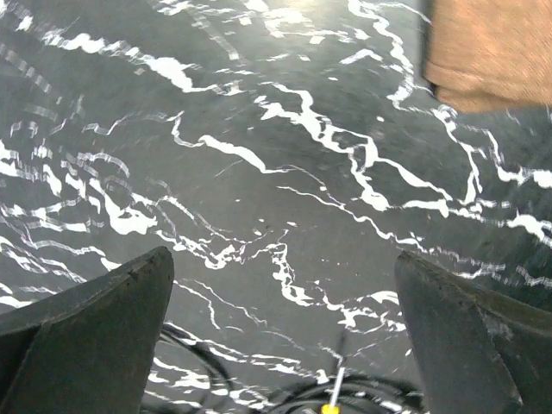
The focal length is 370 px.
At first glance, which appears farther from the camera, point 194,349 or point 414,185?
point 194,349

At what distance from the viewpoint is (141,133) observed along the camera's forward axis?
26.7cm

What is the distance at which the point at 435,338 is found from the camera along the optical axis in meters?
0.107

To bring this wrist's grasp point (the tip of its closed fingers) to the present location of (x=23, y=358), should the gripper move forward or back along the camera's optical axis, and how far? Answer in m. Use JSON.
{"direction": "back", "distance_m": 0.083}

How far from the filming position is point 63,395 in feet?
0.256

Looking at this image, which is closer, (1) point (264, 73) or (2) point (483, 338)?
(2) point (483, 338)

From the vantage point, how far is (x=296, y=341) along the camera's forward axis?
335mm

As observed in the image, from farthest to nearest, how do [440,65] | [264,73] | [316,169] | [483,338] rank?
[316,169] → [264,73] → [440,65] → [483,338]

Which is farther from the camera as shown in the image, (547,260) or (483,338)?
(547,260)

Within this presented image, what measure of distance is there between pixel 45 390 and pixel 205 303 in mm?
261

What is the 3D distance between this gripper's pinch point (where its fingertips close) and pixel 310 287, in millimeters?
166

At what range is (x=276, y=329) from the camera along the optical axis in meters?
0.331

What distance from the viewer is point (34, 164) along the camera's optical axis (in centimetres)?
29.0

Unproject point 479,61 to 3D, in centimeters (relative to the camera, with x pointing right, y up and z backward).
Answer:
(10.9, 7.8, -19.5)

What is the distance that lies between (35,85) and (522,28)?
301 millimetres

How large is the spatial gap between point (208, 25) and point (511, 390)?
23.3 cm

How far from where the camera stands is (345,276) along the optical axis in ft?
0.971

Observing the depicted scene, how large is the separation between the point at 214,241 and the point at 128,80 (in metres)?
0.131

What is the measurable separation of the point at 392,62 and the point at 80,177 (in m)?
0.239

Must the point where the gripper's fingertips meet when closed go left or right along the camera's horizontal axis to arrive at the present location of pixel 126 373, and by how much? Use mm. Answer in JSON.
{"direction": "left", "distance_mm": 46}

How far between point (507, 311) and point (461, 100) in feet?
0.570

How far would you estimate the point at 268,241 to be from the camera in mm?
291

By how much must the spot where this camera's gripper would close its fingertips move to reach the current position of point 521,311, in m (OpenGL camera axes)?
(0.053, -0.005, 0.068)

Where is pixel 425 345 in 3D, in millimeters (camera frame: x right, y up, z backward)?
(47, -44, -115)

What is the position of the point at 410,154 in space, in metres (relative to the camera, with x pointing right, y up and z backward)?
(0.090, 0.035, -0.246)

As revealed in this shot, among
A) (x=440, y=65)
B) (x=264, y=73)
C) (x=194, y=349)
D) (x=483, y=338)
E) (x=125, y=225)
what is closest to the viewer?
(x=483, y=338)

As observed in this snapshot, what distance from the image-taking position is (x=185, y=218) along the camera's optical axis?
0.961 feet
